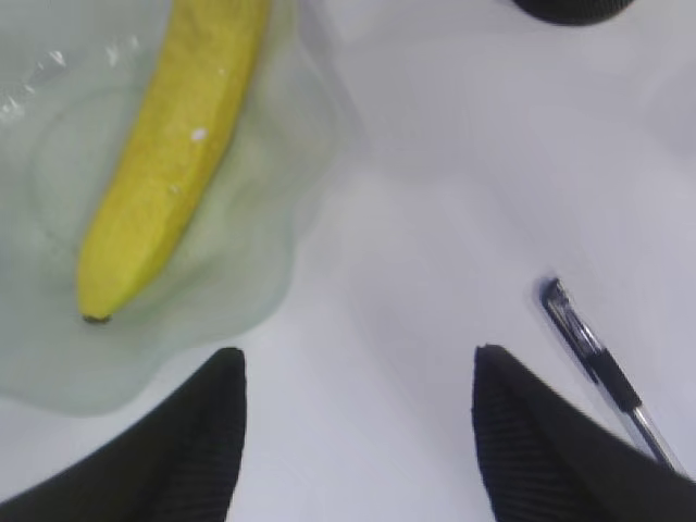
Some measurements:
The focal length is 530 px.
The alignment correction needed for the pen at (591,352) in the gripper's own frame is 0.107 m right and 0.062 m down.
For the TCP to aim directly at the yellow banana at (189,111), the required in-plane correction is 0.069 m left and 0.044 m up.
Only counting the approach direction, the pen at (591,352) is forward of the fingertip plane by 0.111 m.
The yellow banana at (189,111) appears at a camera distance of 0.224 m.
